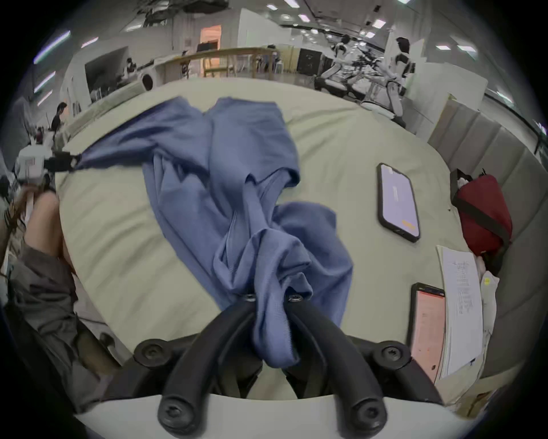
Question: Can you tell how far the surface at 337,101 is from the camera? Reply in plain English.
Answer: In camera coordinates, the surface at 337,101 has a depth of 23.6 inches.

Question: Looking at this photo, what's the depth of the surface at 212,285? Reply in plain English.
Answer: The camera sees the surface at 212,285 at a depth of 4.9 inches.

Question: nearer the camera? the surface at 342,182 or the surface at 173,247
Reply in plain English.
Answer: Looking at the surface at 342,182 and the surface at 173,247, what sits nearer the lens is the surface at 173,247.

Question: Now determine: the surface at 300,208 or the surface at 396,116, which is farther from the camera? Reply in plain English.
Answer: Of the surface at 300,208 and the surface at 396,116, the one with the larger depth is the surface at 396,116.

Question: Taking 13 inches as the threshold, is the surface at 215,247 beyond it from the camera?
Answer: No.

